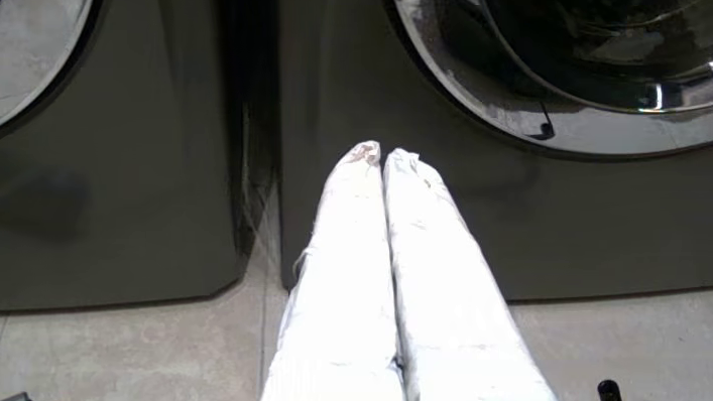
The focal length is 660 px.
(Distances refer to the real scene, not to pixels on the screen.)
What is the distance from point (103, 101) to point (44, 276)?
0.289 metres

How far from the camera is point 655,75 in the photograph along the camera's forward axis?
0.616 meters

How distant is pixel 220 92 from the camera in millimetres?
621

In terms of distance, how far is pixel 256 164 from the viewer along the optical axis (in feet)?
2.612

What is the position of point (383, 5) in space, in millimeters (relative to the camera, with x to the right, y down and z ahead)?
(21, -155, 527)

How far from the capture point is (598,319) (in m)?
0.890

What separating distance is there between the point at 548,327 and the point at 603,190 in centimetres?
23.6

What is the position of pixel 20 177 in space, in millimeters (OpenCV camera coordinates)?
(-332, -23, 633)

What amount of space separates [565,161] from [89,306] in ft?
1.968

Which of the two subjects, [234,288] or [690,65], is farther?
[234,288]

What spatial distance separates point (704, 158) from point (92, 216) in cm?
64.5

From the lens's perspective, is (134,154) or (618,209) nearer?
(134,154)

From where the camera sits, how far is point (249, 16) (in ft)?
2.001

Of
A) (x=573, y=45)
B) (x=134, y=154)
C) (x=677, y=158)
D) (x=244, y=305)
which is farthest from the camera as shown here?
(x=244, y=305)

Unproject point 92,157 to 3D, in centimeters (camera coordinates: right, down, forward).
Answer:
(-25.8, -4.2, 63.0)

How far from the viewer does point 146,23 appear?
533mm

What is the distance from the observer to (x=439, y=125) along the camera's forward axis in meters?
0.625

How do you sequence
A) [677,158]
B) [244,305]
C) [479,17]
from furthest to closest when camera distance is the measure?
[244,305] > [677,158] > [479,17]

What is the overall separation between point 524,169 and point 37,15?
0.469m

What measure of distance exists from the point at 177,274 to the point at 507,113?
433 mm

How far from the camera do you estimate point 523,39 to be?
22.09 inches

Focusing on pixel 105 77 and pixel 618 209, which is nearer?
pixel 105 77

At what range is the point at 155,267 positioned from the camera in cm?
77.5
